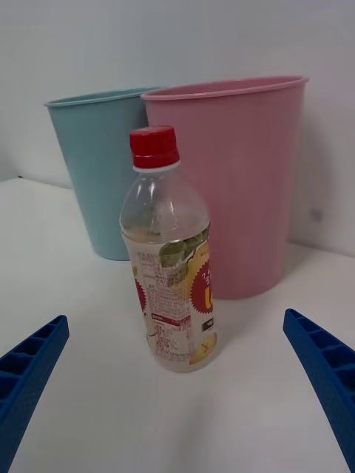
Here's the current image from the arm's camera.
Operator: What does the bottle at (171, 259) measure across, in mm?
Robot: 60 mm
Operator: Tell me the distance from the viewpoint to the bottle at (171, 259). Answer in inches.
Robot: 8.0 in
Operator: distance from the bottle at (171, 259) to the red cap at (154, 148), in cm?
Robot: 7.4 cm
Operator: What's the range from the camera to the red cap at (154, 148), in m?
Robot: 0.181 m
